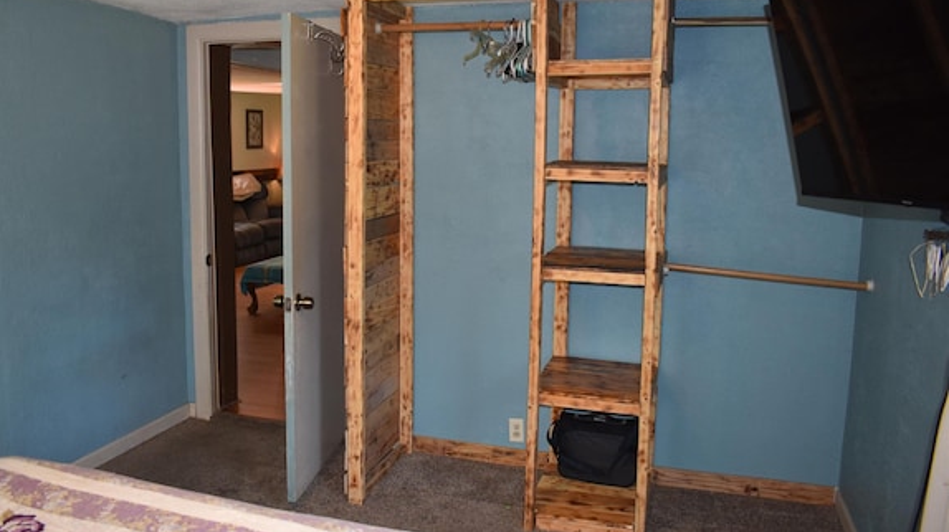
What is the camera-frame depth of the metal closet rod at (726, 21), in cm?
309.8
